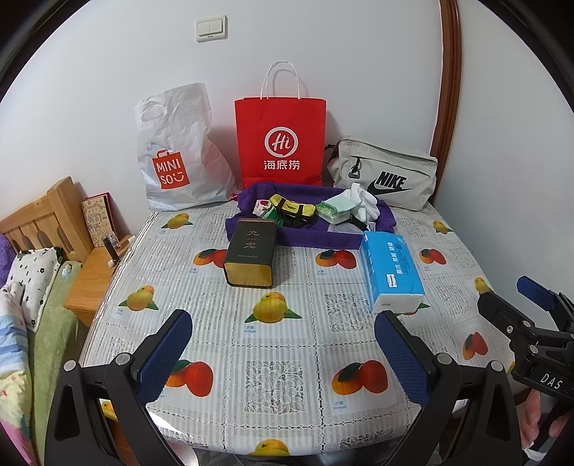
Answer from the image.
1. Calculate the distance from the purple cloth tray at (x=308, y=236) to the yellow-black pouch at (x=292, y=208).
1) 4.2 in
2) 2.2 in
1
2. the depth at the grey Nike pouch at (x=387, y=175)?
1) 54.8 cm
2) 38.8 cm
1
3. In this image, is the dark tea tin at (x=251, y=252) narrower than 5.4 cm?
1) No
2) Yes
1
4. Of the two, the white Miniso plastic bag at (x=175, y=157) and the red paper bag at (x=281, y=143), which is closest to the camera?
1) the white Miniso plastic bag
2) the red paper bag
1
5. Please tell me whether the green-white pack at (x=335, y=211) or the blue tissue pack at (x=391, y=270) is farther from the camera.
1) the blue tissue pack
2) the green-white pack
2
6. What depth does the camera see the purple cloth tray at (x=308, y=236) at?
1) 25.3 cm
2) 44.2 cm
2
